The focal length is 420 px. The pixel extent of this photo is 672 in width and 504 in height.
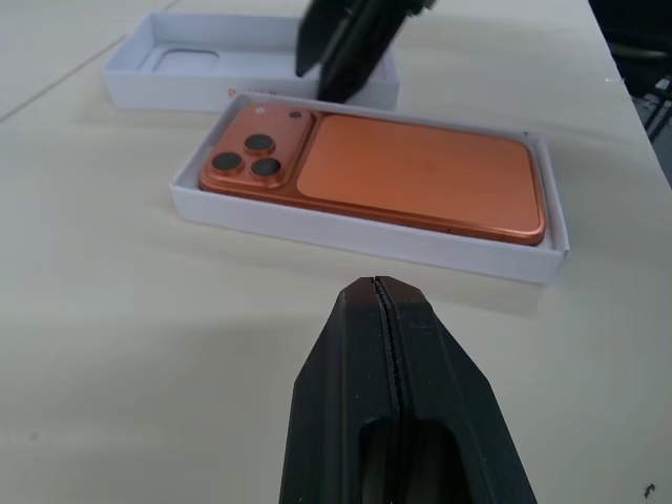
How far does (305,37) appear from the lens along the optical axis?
9.14 inches

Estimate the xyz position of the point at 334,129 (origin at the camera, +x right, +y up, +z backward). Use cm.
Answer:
(-0.1, 6.7, -22.0)

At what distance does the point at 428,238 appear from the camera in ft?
0.582

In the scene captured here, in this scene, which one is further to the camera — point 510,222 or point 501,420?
point 510,222

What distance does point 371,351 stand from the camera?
6.6 cm

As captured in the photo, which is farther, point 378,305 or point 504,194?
point 504,194

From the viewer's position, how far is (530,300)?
0.177 meters

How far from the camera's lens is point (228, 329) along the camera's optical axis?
162 millimetres

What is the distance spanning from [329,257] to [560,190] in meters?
0.136

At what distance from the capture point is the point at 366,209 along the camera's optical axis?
0.597 feet

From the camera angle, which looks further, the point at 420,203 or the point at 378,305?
the point at 420,203

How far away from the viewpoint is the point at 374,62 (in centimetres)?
23.2

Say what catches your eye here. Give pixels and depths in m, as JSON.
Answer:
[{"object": "white box", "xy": [347, 232], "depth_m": 0.185}]

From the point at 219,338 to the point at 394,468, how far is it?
111 mm

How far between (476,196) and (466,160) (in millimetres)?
28

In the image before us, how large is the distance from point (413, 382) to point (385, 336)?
10mm

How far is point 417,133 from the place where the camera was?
221mm

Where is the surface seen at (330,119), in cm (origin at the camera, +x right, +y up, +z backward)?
(-0.3, 7.5, -22.6)
